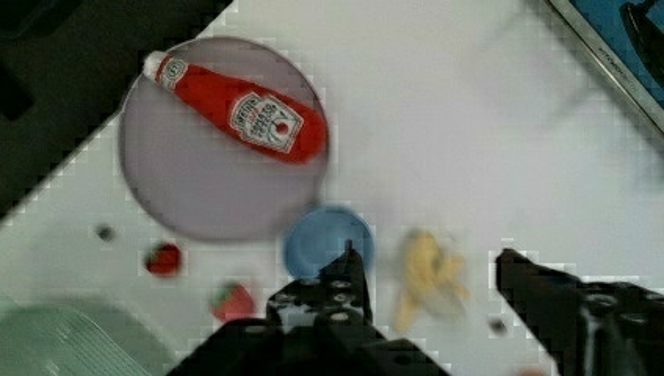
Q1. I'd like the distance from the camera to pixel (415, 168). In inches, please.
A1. 24.4

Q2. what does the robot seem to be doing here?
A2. Looks like it's picking or sorting small items on a table, though the exact goal isn't clear.

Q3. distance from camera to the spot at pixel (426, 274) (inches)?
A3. 24.3

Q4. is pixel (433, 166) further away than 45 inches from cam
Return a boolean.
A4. false

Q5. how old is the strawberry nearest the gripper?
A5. Can't tell its age from a photo.

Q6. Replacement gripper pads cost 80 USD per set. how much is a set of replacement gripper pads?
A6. A set costs 80 USD.

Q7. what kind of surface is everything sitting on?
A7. a white tabletop

